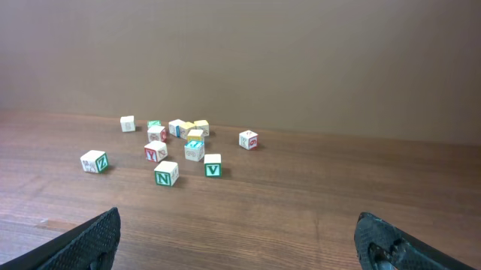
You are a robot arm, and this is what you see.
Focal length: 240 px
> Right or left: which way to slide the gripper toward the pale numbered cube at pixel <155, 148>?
Left
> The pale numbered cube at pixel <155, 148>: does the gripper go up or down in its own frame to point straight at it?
Down
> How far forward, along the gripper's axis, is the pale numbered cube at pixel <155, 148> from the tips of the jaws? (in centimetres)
34.8 cm
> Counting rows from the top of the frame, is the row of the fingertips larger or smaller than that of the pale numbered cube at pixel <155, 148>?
Larger
